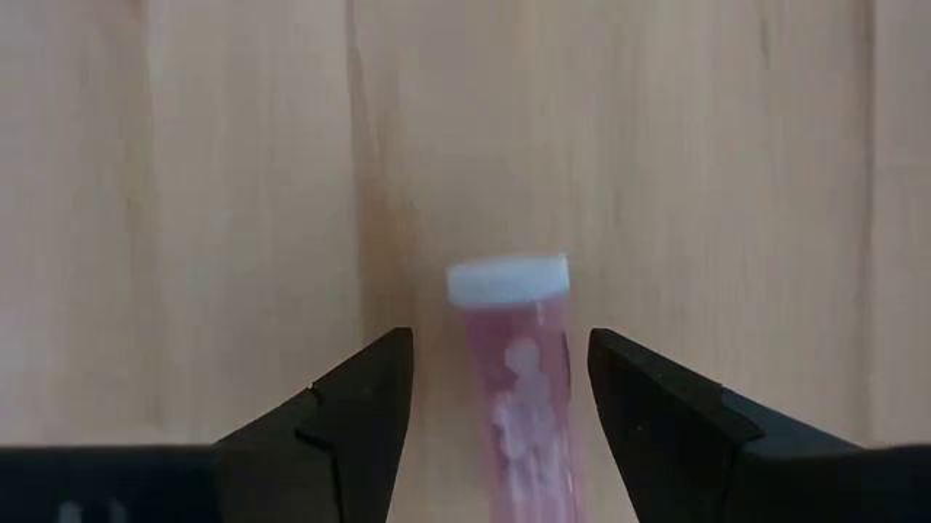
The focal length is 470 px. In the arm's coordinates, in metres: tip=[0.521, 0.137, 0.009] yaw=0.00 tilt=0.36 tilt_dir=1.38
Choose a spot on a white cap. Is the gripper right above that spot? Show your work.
White cap: at (509, 281)
Where the gripper would land: (507, 340)
Offset right in the image ~ 0.000 m
Offset up in the image ~ 0.015 m
Image right, in the arm's axes = (cos(yaw), sin(yaw)) = (cos(0.00), sin(0.00)) = (1.000, 0.000)
Image up, in the arm's axes = (-sin(yaw), cos(yaw)) = (0.000, 1.000)
Move = offset right * image right + offset up * image up = 0.000 * (1.000, 0.000) + 0.015 * (0.000, 1.000) = (0.000, 0.015) m
Target = tip + move = (0.521, 0.137) + (0.000, 0.015) = (0.521, 0.152) m
Distance to move = sqrt(0.000**2 + 0.015**2) = 0.015 m
Lined up (within 0.02 m)? 0.015 < 0.02, so yes
